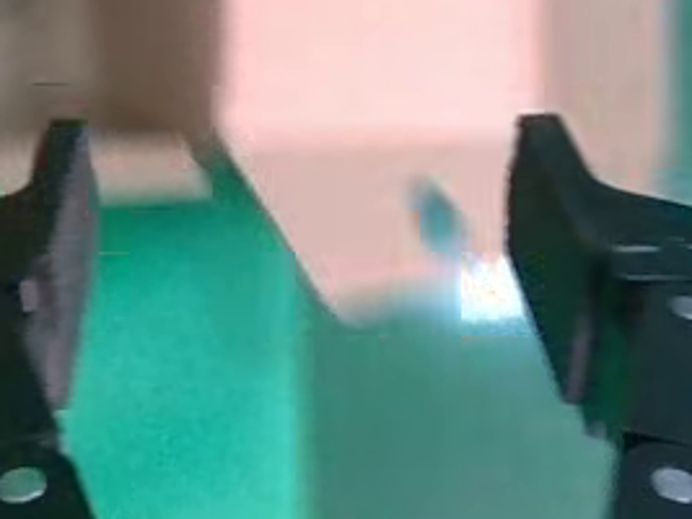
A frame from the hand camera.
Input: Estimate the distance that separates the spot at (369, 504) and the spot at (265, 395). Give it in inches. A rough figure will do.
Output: 2 inches.
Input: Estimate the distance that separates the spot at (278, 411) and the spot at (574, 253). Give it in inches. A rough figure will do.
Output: 9 inches.
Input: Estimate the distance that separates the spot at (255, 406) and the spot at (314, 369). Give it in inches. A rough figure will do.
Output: 1 inch.
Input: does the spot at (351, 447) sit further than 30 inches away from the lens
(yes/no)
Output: No.
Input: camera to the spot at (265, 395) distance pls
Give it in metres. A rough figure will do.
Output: 0.34 metres.
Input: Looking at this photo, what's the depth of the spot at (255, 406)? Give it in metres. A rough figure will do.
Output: 0.34 metres.
